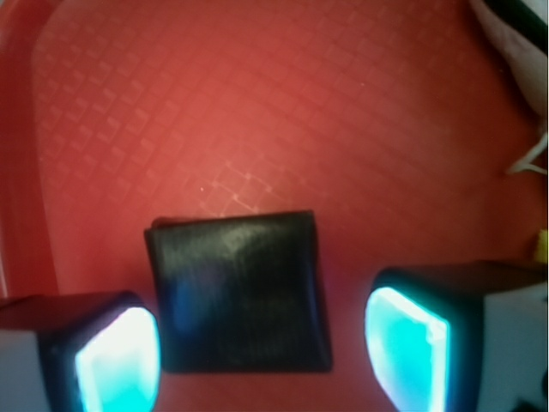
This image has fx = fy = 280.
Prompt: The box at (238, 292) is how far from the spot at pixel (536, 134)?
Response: 4.8 inches

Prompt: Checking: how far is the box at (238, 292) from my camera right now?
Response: 3.1 inches

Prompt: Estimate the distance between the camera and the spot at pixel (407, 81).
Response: 3.8 inches

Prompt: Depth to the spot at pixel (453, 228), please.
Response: 3.7 inches

